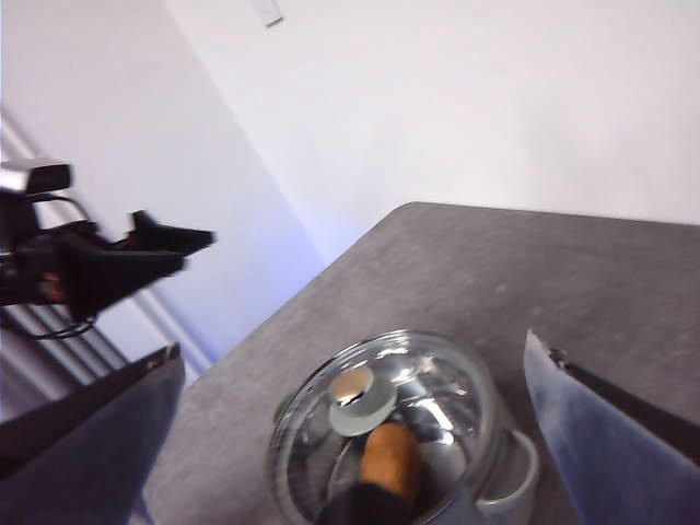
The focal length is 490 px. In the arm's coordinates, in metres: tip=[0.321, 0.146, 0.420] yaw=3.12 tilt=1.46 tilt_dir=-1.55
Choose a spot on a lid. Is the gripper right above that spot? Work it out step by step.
Lid: pixel (419, 380)
Where the gripper would land: below the image
Gap right in the image ≈ -0.036 m
Gap up in the image ≈ 0.307 m
Image right, in the arm's axes = (cos(yaw), sin(yaw)) = (cos(3.12), sin(3.12)) = (-1.000, 0.022)
Image up, in the arm's axes = (-sin(yaw), cos(yaw)) = (-0.022, -1.000)
Move = gap right * image right + gap up * image up = -0.036 * (-1.000, 0.022) + 0.307 * (-0.022, -1.000) = (0.029, -0.308) m
New position = tip + move = (0.321, 0.146) + (0.029, -0.308) = (0.350, -0.162) m
Distance to move = sqrt(0.029^2 + (-0.308)^2) = 0.309 m
Lined up (within 0.02 m)? 0.309 >= 0.02, so no
